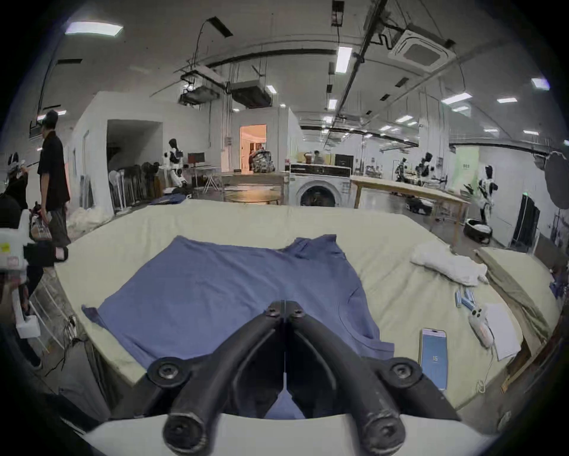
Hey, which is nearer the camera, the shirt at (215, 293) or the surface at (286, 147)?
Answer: The shirt at (215, 293)
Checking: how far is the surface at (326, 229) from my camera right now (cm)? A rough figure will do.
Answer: About 77 centimetres
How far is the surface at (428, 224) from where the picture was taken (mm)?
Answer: About 2763 millimetres
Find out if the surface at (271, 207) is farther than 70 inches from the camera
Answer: No
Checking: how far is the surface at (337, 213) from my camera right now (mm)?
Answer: About 1018 millimetres
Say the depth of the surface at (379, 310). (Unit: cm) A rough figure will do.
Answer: About 33 centimetres
